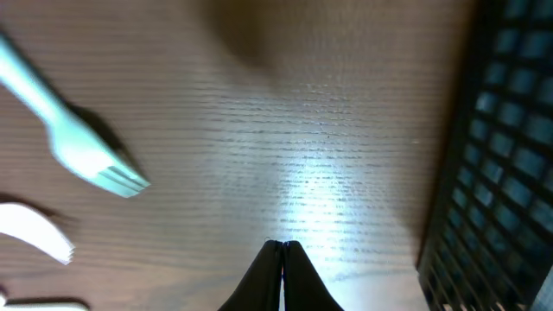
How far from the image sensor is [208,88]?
140 mm

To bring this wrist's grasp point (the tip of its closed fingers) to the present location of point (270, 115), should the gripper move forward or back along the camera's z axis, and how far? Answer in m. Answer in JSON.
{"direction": "forward", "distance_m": 0.051}

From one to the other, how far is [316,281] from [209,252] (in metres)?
0.141

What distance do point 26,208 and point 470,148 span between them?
24.9cm

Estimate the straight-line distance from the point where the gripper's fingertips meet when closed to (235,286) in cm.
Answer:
13.0

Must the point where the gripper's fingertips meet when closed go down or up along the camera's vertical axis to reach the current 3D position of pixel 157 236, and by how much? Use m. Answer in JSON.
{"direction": "down", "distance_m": 0.019}

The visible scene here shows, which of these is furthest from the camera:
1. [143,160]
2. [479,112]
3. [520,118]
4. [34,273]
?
[34,273]

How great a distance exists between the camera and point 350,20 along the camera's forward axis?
12.6 cm

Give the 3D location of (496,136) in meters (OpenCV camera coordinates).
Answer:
(0.088, -0.008, 0.112)

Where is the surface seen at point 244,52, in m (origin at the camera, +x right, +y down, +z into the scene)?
(-0.016, -0.049, 0.132)

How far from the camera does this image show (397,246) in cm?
18.8

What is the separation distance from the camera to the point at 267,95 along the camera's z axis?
141mm

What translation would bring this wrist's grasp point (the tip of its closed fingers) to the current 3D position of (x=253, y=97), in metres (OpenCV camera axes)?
(-0.012, -0.063, 0.047)

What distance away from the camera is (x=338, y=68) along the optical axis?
135 millimetres

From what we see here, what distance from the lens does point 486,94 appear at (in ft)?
0.391

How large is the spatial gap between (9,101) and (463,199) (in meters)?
0.233

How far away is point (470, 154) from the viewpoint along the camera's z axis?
0.427 feet

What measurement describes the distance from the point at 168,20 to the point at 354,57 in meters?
0.087

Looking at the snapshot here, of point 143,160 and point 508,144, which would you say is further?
point 143,160

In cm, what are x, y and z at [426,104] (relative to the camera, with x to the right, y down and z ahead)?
(7.6, -2.6, 14.3)

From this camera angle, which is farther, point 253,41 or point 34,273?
point 34,273

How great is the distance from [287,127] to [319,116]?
1.8 centimetres

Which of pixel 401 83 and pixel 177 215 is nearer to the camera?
pixel 401 83

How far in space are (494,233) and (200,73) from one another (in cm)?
14.6

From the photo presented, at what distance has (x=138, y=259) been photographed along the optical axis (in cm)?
19.4

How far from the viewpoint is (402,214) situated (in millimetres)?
176

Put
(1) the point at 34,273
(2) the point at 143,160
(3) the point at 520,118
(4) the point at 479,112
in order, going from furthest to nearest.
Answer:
(1) the point at 34,273, (2) the point at 143,160, (4) the point at 479,112, (3) the point at 520,118
